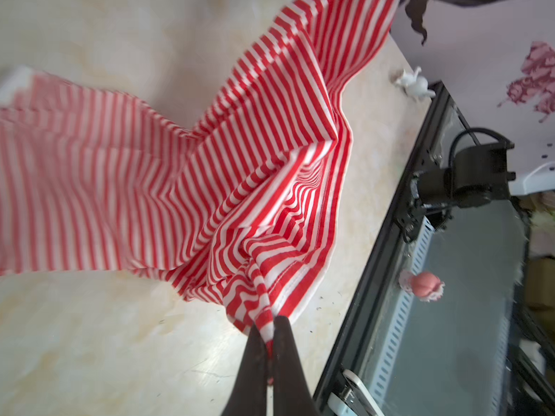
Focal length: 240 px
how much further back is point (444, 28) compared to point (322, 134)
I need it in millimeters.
357 mm
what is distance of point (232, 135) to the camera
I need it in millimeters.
229 mm
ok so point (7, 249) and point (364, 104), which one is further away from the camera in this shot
point (364, 104)
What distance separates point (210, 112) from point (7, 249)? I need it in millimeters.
207 mm
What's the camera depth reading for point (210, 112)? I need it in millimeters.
246 mm
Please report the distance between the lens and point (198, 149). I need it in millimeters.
227 mm
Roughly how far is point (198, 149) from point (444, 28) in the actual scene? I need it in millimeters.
648 mm
